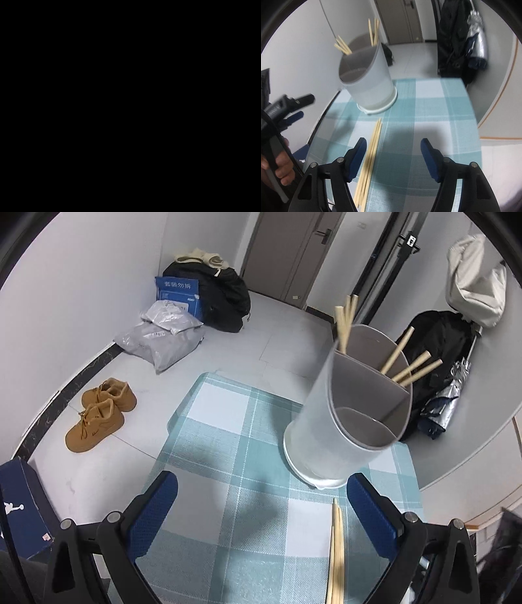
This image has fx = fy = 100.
> Is the spot at pixel (448, 54) at a shallower depth than the spot at pixel (359, 130)?
Nope.
> Is the spot at pixel (373, 143) at a shallower depth than the spot at pixel (431, 63)?
Yep.
> Is the spot at pixel (442, 116) at a shallower depth than the spot at pixel (438, 97)?
Yep.
> What depth would a depth sensor at the camera report for the spot at pixel (321, 154) in millimetres? Just the number.
206
> how far is it the spot at pixel (448, 54) to the spot at pixel (431, 63)
Use millimetres. Just the number.
974
> If you measured straight from the spot at pixel (359, 130) to the spot at pixel (321, 154) with a ruler, what would you get in millimetres? Just the number.
139
